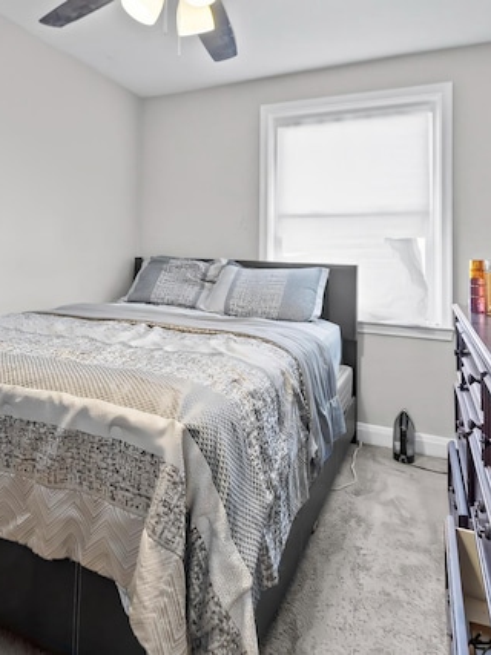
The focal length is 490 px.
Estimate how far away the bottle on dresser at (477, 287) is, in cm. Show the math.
Edges: (477, 259), (477, 314)
Actual size ≈ 22.5 cm
Size in pixels = 314 - 259 = 55 px
Depth = focal length * actual size / size in pixels = 490 * 22.5 / 55 = 200.5 cm
